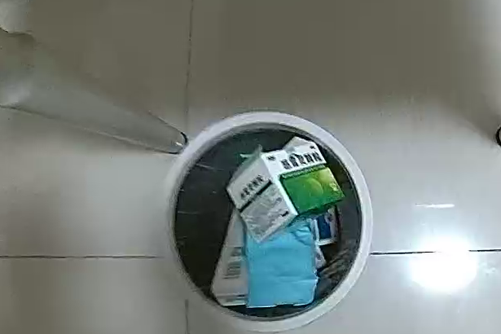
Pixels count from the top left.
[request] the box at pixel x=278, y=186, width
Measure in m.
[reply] 0.119 m
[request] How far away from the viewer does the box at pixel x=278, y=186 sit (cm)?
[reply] 57.2 cm
